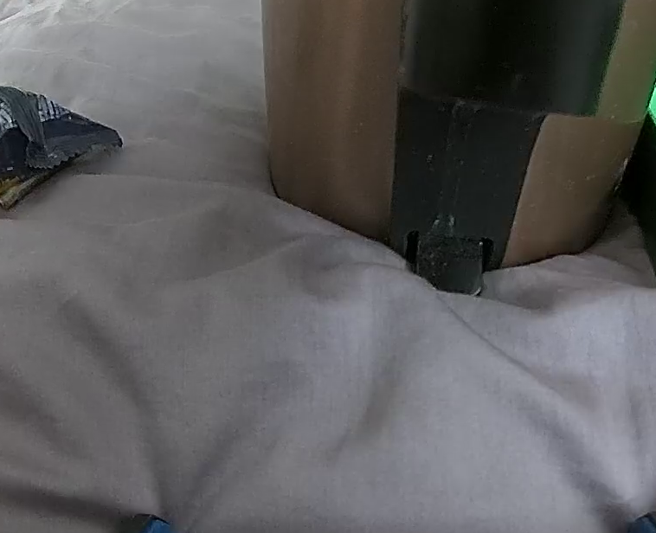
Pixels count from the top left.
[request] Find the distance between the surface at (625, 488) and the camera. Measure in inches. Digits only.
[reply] 3.1
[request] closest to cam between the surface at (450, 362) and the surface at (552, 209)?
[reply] surface at (450, 362)
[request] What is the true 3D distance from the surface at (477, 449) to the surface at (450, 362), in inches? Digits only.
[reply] 0.8
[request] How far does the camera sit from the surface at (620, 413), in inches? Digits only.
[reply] 3.6
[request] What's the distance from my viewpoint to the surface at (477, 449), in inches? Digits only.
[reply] 3.5
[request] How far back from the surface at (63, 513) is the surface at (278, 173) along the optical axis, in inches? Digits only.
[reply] 3.5
